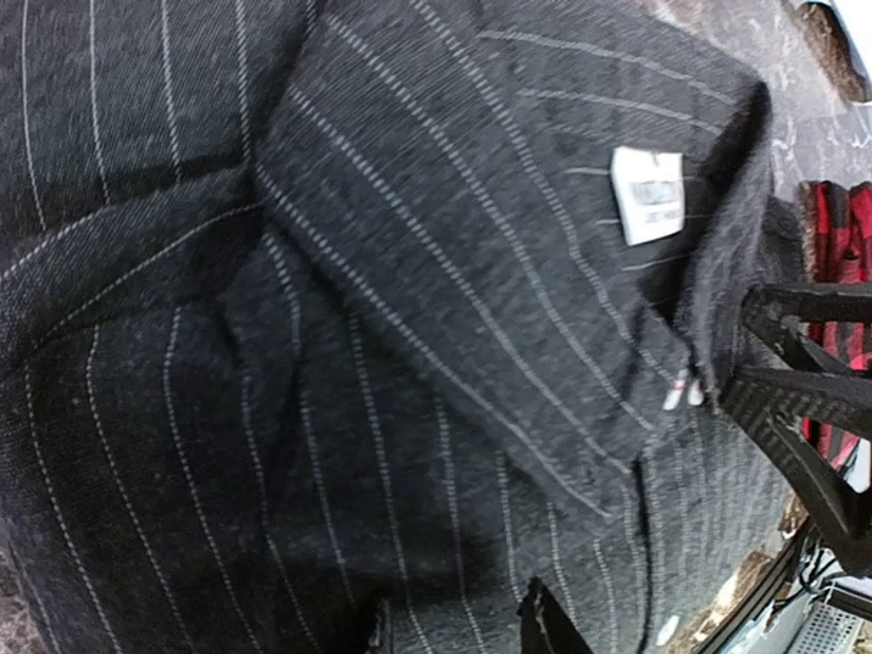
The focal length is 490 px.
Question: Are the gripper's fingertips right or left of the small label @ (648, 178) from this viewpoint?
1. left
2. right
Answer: 1.

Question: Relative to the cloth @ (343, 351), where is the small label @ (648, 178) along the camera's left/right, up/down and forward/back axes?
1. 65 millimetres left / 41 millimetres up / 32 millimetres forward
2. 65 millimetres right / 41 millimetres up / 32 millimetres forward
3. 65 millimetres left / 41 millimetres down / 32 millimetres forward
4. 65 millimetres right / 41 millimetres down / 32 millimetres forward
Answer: 2.

